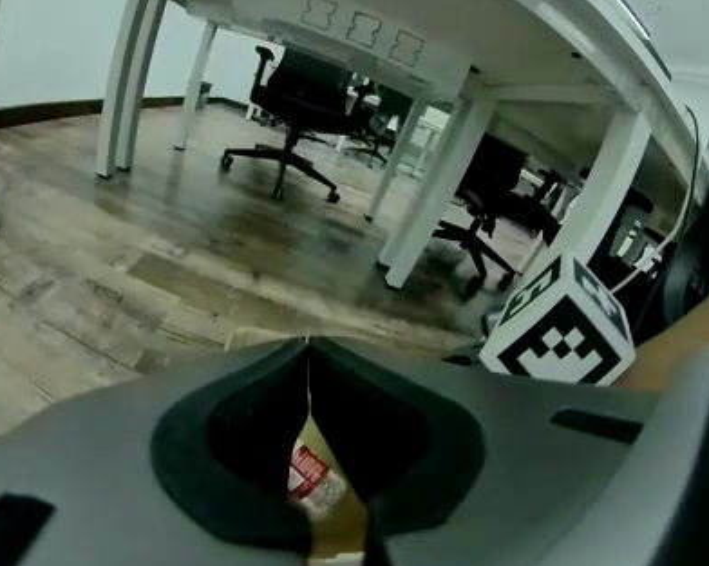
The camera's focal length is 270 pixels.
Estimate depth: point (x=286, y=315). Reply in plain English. Around 26.7 in.
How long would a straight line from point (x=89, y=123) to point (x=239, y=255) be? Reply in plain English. My estimate is 50.8 in.
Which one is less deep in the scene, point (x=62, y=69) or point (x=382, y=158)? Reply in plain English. Point (x=62, y=69) is closer.
